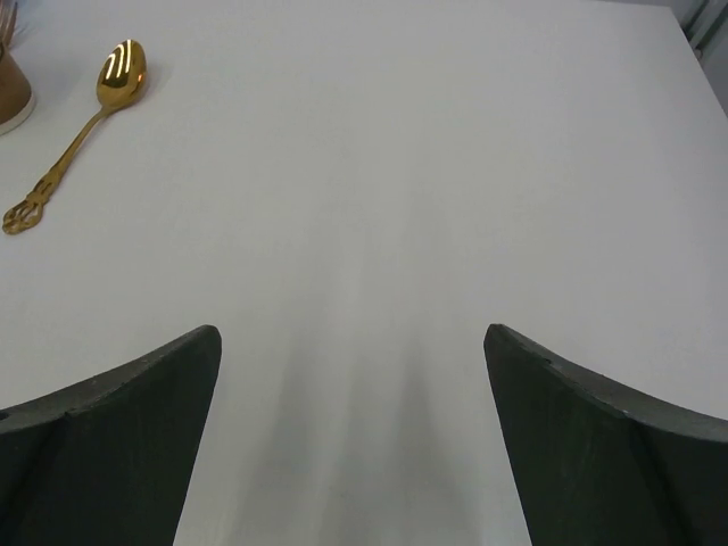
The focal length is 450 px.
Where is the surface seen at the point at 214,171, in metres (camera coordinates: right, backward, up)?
(-0.096, -0.286, 0.068)

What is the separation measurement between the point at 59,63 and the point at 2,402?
26.7 centimetres

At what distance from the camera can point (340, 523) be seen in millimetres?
185

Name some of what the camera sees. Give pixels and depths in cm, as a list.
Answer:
- spoon (121, 76): 30.6 cm

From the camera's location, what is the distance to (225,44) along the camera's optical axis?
359 mm

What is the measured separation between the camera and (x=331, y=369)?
221 mm

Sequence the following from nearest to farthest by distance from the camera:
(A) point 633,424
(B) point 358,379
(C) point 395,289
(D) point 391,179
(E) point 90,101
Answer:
1. (A) point 633,424
2. (B) point 358,379
3. (C) point 395,289
4. (D) point 391,179
5. (E) point 90,101

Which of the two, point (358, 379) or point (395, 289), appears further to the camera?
point (395, 289)

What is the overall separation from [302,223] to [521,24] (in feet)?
0.95

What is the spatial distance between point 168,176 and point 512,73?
271 millimetres

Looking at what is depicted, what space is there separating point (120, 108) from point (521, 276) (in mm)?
295

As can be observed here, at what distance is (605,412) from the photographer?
0.267ft

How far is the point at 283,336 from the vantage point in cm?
22.9

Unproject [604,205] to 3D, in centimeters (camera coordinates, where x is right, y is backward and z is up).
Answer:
(15.5, -28.5, 4.6)

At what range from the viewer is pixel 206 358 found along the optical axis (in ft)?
0.44

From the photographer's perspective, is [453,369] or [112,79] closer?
[453,369]

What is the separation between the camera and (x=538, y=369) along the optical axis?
109 mm

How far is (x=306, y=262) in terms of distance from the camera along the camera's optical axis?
0.25 meters
